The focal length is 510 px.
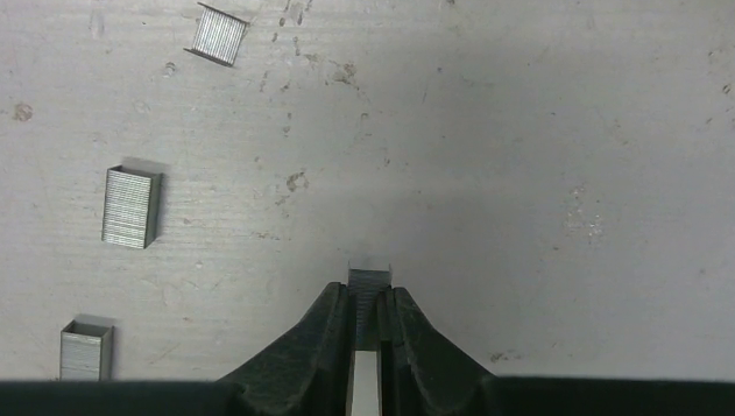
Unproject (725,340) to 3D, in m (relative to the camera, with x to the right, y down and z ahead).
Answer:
(0.126, 0.047, 0.171)

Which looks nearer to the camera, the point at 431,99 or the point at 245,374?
the point at 245,374

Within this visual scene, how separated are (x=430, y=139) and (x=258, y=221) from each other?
2.24 inches

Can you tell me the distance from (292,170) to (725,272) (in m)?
0.146

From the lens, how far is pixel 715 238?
0.528ft

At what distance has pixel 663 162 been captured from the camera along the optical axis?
0.504ft

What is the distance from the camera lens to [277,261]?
0.157m

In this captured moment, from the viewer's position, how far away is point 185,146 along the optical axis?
146mm

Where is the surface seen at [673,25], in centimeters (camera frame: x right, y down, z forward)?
(8.7, -5.2, 14.3)

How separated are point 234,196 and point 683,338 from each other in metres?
0.158

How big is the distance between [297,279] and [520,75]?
0.295 feet

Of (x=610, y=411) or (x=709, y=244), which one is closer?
(x=610, y=411)

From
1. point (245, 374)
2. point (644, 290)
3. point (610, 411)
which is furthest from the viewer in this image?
point (644, 290)

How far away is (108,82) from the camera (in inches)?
5.55

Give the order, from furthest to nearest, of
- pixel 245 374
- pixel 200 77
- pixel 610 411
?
pixel 200 77
pixel 245 374
pixel 610 411

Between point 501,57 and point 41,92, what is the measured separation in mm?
128

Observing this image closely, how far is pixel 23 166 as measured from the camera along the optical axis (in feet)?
0.479

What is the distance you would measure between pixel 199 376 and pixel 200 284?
0.034m

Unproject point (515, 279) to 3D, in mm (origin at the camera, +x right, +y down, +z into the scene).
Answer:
(48, 23, 162)

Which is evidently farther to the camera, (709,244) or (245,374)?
(709,244)

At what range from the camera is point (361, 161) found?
0.491ft

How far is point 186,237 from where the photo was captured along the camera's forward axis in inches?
6.05

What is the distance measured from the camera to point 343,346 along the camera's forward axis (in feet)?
0.355
